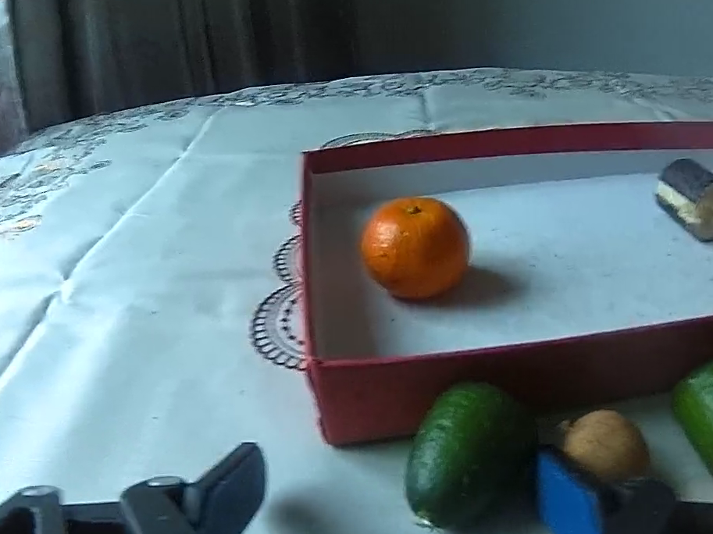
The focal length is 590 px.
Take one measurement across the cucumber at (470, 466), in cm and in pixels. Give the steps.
True size ≈ 3.9 cm
Opposite edges: (461, 525), (483, 382)
Size in the image = √((483 - 461)² + (525 - 382)²) = 145 px
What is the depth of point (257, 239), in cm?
29.8
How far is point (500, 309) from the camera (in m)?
0.230
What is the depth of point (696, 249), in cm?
26.3
